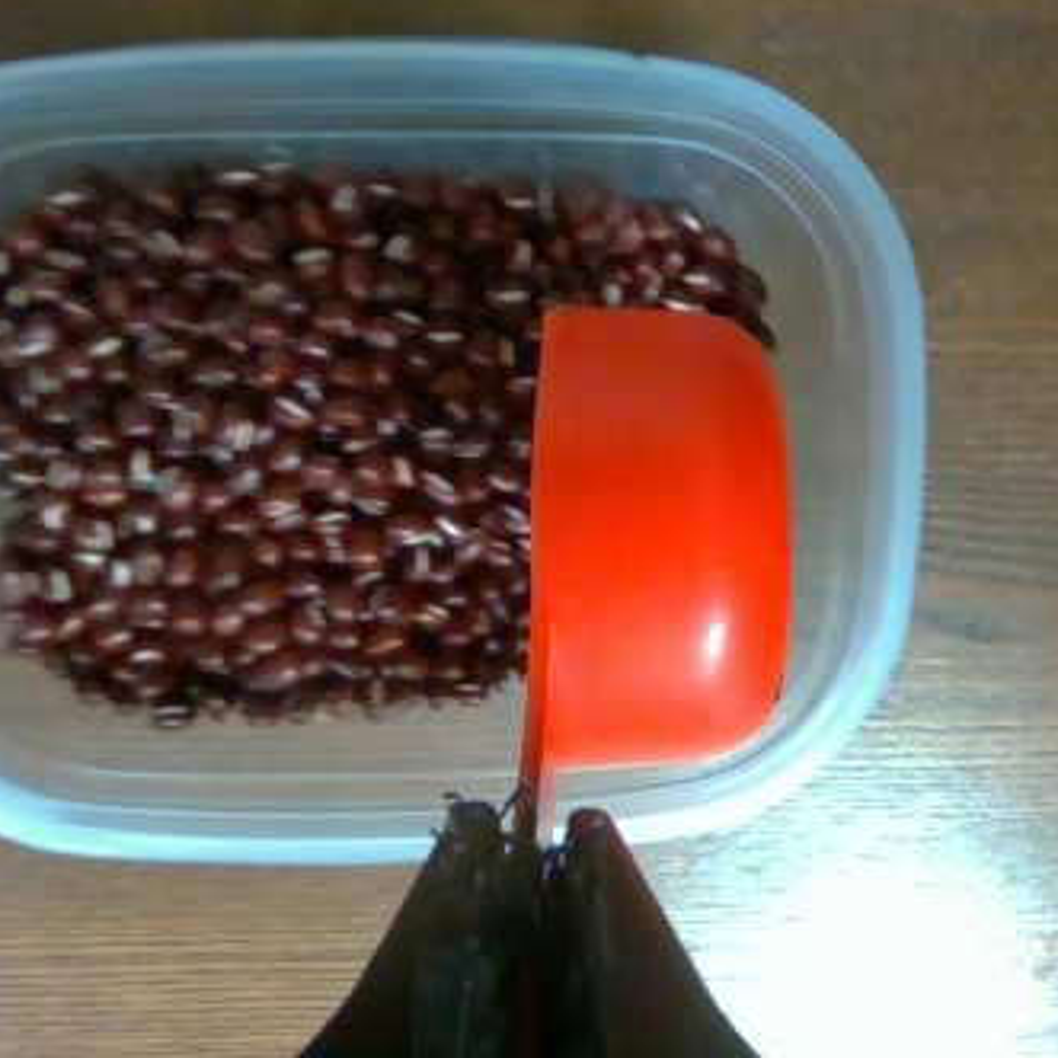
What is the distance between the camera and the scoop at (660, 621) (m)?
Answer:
0.118 m
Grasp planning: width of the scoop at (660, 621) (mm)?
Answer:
31 mm
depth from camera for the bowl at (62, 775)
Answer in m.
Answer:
0.160 m
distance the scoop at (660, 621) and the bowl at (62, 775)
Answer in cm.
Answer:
10.2 cm
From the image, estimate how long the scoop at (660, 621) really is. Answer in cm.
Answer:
5.5 cm
